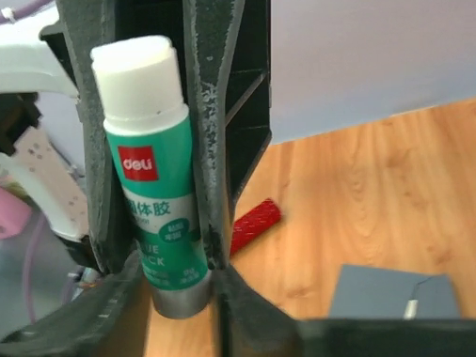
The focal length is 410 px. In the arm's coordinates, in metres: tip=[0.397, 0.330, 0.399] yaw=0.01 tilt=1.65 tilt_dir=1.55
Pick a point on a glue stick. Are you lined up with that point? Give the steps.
Glue stick: pixel (134, 64)
Going straight down, the gripper lands at: (180, 258)
Gap right in the image ≈ 0.027 m (as if seen from straight overhead; perspective puts the point's pixel left of the landing spot)
Gap up in the image ≈ -0.018 m (as if seen from straight overhead; perspective puts the point's pixel above the landing spot)
Image right, in the arm's axes = (cos(yaw), sin(yaw)) = (cos(0.01), sin(0.01)) = (1.000, 0.010)
Image up, in the arm's axes = (-sin(yaw), cos(yaw)) = (-0.010, 1.000)
Move = gap right × image right + gap up × image up = 0.027 × (1.000, 0.010) + (-0.018) × (-0.010, 1.000) = (0.027, -0.018) m
Goal = tip + move = (0.397, 0.330) + (0.027, -0.018) = (0.424, 0.312) m
Distance to move = √(0.027² + (-0.018)²) = 0.032 m
Lined up (within 0.02 m)? 0.032 ≥ 0.02, so no
